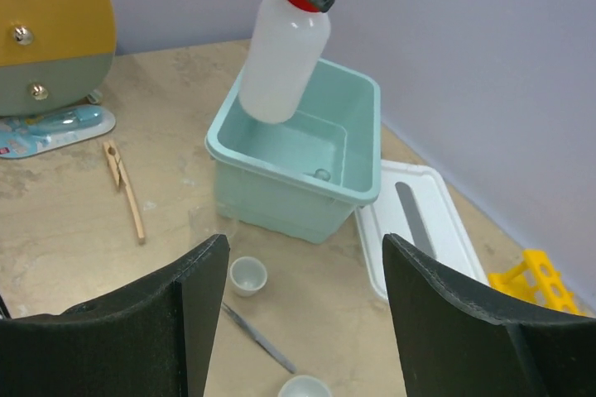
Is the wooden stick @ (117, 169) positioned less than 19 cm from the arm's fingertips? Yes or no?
No
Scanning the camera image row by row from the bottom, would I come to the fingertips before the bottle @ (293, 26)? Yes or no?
Yes
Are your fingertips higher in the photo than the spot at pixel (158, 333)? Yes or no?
Yes
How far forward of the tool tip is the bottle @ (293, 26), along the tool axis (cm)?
18.4 cm
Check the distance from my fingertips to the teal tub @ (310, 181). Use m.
0.261 m
